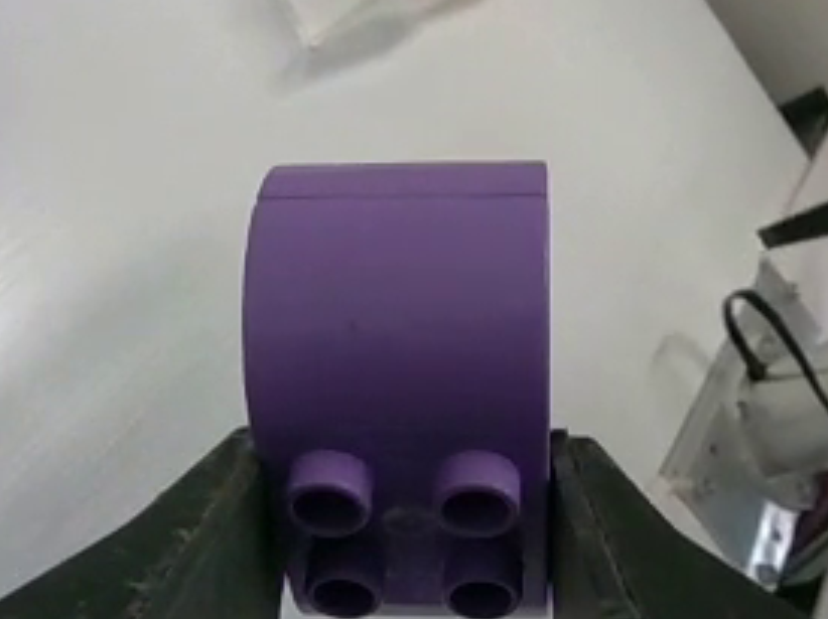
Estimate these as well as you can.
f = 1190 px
how long is the thing, the purple lego @ (400, 279)
Measure in inches.
Answer: I'd say 2.0 inches.
Let's figure out how wide the purple lego @ (400, 279) is. Measure in inches.
Answer: About 1.3 inches, judging by the image.
